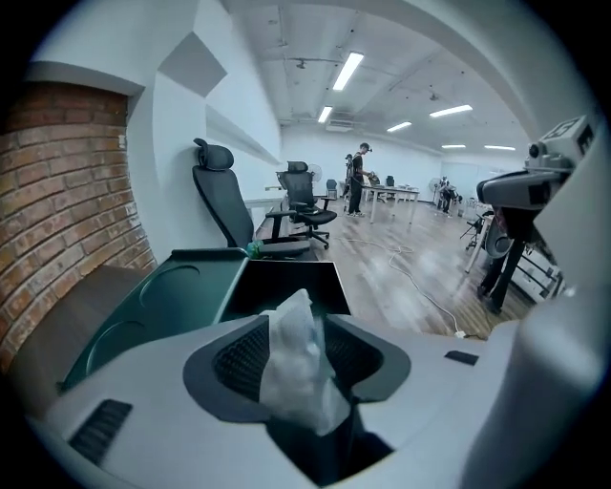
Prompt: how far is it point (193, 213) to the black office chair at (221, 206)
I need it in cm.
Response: Approximately 16.8 cm.

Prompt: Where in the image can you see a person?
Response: (359, 180)

